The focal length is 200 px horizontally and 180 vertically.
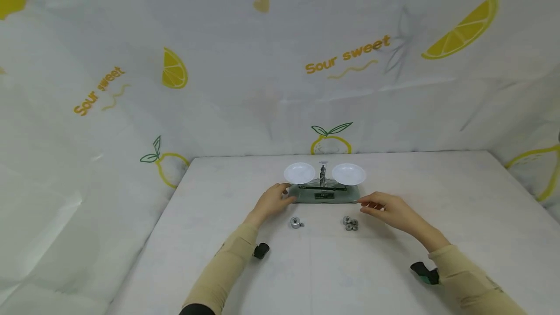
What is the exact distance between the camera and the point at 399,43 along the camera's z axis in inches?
16.14

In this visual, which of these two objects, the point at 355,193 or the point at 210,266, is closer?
the point at 210,266

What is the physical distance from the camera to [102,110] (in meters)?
0.506

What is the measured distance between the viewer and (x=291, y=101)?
535 millimetres

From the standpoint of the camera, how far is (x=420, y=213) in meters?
0.518

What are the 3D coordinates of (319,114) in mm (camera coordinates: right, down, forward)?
(125, -131, 562)

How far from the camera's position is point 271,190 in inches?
20.53

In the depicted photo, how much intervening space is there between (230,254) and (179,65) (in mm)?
466

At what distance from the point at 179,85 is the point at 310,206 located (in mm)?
493

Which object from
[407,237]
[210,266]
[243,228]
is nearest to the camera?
[210,266]

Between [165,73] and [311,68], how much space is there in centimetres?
35.1

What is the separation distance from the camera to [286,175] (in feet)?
1.790

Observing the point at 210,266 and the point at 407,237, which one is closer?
the point at 210,266

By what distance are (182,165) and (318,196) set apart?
513 mm

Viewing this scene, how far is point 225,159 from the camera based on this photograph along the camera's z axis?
78.3 cm

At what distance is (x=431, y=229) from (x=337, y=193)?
22.2 centimetres

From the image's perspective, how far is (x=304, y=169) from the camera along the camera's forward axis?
54.4 cm

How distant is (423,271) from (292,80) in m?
0.513

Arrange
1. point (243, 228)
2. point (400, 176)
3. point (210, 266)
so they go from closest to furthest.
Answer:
point (210, 266), point (243, 228), point (400, 176)

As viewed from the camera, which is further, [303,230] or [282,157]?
[282,157]

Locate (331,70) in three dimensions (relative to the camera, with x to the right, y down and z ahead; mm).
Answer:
(124, -212, 447)

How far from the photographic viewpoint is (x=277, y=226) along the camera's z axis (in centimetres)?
54.4

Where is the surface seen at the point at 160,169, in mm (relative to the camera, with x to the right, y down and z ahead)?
(-368, 43, 661)
